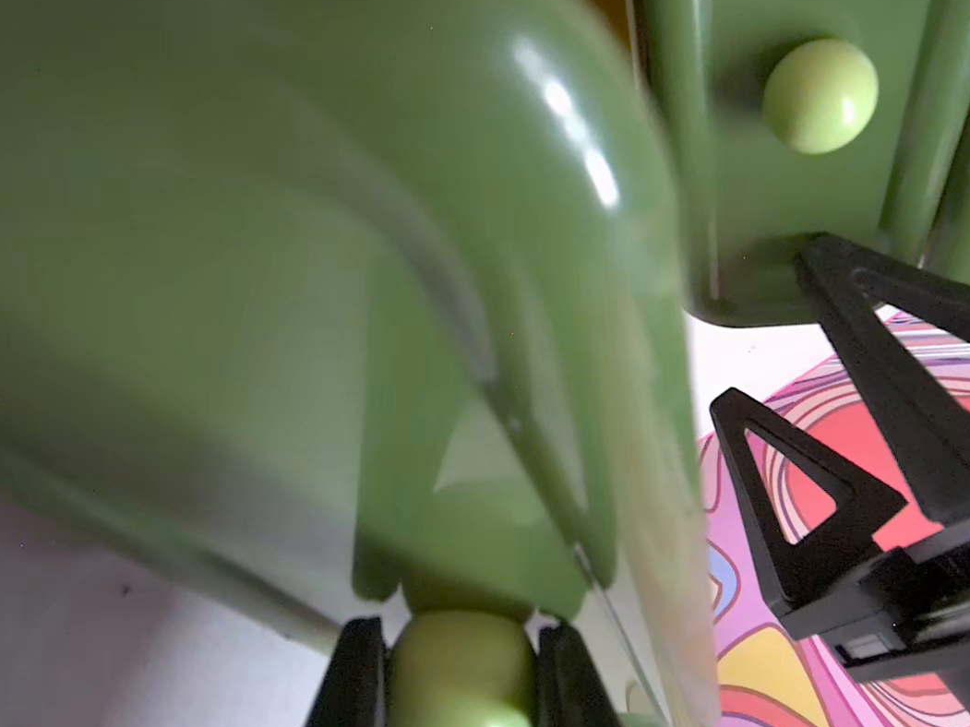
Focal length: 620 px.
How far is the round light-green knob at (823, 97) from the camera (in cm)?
13.5
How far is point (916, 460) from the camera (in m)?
0.15
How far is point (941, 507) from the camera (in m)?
0.14
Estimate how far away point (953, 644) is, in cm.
16.4
